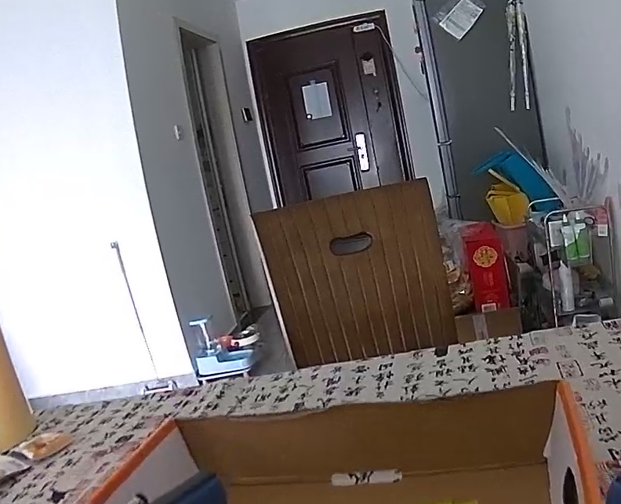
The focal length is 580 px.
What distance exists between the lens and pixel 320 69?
4617 mm

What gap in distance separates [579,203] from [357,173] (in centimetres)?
273.0

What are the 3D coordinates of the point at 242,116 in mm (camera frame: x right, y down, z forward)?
(-538, -1041, 4397)

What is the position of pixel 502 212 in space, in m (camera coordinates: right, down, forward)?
(0.855, -0.194, 2.542)

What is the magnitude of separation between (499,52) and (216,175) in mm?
1987

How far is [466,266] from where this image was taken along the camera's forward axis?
1.85m

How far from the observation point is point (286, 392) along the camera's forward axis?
66.1 cm

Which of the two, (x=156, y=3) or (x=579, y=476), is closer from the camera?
(x=579, y=476)

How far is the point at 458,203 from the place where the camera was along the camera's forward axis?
296.6 cm

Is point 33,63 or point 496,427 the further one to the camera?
point 33,63

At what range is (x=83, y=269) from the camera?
2.90 m

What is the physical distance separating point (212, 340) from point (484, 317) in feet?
5.41

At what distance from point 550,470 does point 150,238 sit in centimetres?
264.2

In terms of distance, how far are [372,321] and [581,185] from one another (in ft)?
4.74

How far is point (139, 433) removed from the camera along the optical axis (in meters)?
0.64

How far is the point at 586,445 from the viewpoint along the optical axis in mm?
287

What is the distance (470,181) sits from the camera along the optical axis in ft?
9.62

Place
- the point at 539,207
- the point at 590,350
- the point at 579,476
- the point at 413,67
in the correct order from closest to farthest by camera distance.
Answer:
the point at 579,476
the point at 590,350
the point at 539,207
the point at 413,67

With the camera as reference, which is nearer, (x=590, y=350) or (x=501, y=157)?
(x=590, y=350)

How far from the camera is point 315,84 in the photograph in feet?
15.27

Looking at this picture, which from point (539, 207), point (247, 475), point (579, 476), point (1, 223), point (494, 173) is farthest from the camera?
point (1, 223)

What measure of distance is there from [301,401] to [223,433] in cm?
17.0

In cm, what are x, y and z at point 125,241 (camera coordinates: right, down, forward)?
(-92.7, -7.6, 283.4)
